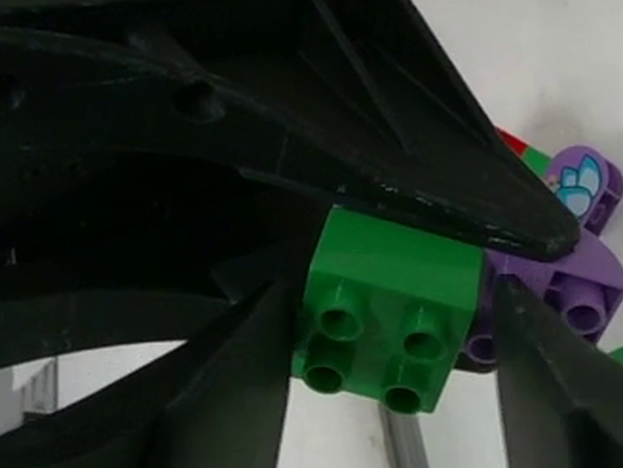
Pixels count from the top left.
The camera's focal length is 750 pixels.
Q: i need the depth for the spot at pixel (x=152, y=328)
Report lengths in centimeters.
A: 18.3 centimeters
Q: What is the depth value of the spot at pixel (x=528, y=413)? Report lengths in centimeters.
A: 10.1 centimeters
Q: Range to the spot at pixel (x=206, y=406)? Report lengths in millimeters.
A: 94 millimeters
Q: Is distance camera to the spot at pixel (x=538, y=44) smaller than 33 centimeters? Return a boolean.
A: false
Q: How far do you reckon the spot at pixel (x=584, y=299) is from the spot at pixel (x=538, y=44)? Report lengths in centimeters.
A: 40.5 centimeters
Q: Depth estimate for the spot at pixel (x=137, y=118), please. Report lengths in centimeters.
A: 14.5 centimeters
